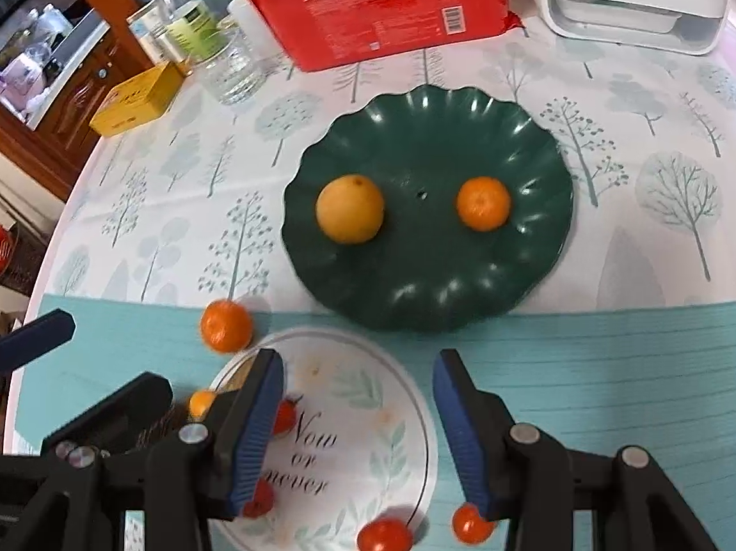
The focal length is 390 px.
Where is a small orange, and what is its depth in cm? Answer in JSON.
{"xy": [482, 204], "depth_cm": 27.0}
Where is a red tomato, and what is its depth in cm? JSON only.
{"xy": [386, 539], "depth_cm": 19.9}
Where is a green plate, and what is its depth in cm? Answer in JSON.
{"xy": [428, 273], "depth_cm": 29.4}
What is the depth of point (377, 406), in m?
0.267
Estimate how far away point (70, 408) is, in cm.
35.7
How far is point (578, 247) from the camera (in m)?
0.268
